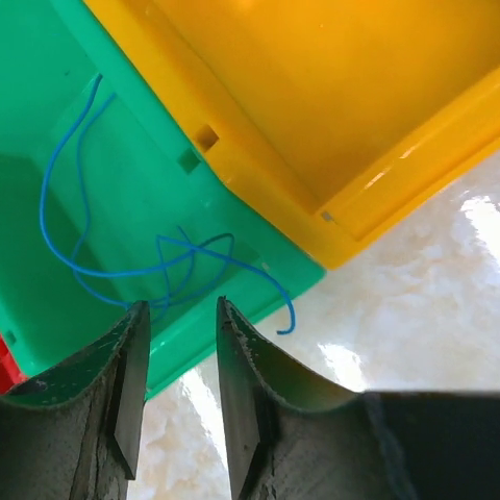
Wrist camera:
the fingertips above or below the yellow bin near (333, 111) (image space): Below
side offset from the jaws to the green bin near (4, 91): Left by 93 mm
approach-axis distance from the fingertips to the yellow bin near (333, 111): 86 mm
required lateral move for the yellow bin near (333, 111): Right
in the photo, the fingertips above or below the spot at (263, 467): Above
